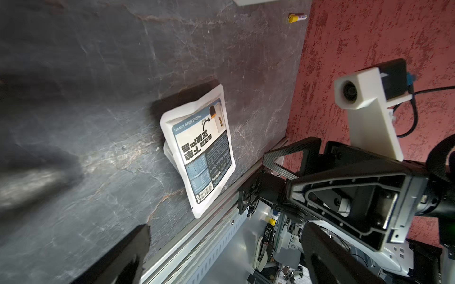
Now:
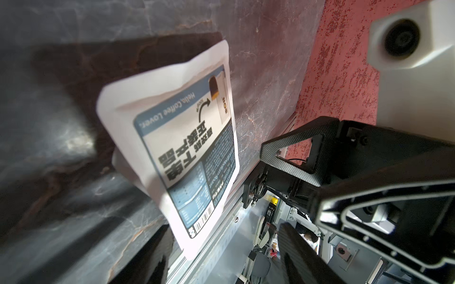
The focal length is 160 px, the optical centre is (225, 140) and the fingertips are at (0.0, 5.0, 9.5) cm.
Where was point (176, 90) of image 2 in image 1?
[191, 114]
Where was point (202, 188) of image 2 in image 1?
[204, 170]
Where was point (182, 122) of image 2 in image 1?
[193, 130]
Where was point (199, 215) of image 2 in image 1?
[203, 188]
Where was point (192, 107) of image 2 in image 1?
[199, 122]
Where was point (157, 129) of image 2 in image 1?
[181, 132]
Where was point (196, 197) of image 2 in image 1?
[201, 175]
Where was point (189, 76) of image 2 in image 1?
[198, 106]
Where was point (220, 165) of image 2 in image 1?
[218, 159]
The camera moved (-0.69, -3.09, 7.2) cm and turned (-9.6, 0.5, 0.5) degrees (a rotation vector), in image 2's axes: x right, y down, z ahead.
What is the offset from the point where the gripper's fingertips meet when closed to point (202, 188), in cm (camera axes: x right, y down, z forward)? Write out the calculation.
Same point in image 1: (204, 170)
Lens distortion: small
With the camera's turn undone = (204, 170) rotated by (9.6, -0.5, -0.5) degrees = (203, 143)
Disparity in y = 143 - 188 = -45 px
Pixels from centre = 143 - 140 = 3 px
Depth = (focal length * move down - pixels from centre * move ahead) / disparity = (160 * (-3.09) - 3 * 7.2) / (-45) = (-494.4 - 21.6) / (-45) = -516 / (-45) = 11.5 cm
Right of the camera ≈ -1.7 cm
Down from the camera ≈ 3.2 cm
Offset = (right, down, depth) - fingertips = (-1.7, 3.2, 11.5) - (0.0, 5.0, 9.5) = (-1.7, -1.8, 2.0) cm
Would closing now pinch that exact spot? no
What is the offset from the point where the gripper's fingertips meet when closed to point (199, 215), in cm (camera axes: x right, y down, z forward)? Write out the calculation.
Same point in image 1: (203, 188)
Lens distortion: small
With the camera's turn undone = (203, 188) rotated by (9.6, -0.5, -0.5) degrees = (203, 160)
Disparity in y = 160 - 215 = -55 px
Pixels from centre = 160 - 140 = 20 px
Depth = (focal length * move down - pixels from centre * move ahead) / disparity = (160 * (-3.09) - 20 * 7.2) / (-55) = (-494.4 - 144) / (-55) = -638.4 / (-55) = 11.6 cm
Right of the camera ≈ -1.9 cm
Down from the camera ≈ 5.1 cm
Offset = (right, down, depth) - fingertips = (-1.9, 5.1, 11.6) - (0.0, 5.0, 9.5) = (-1.9, 0.1, 2.1) cm
Would closing now pinch that exact spot? no
